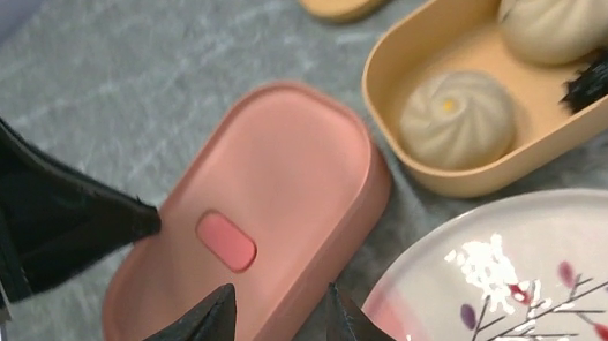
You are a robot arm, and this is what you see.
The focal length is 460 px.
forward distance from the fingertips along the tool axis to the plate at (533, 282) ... 0.04 metres.
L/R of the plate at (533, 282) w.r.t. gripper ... Right.
